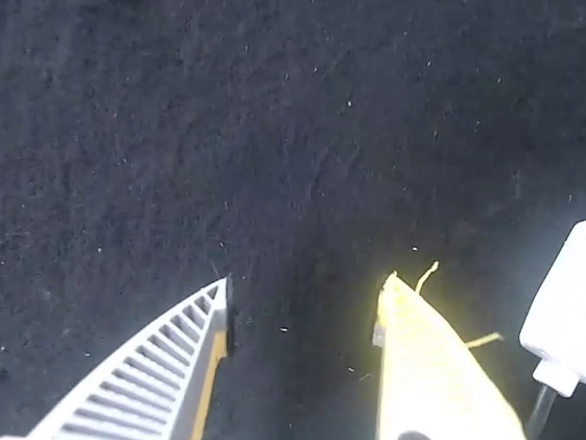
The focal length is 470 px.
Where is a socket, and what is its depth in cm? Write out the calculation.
Pixel: (585, 297)
Edges: (572, 228), (572, 393)
Span in pixels = 393 - 228 = 165 px
True span ≈ 5.2 cm
Distance = focal length * true span / span in pixels = 470 * 5.2 / 165 = 14.8 cm
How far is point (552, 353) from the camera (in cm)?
14.3
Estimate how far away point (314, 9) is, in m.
0.18
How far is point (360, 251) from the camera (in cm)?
16.2
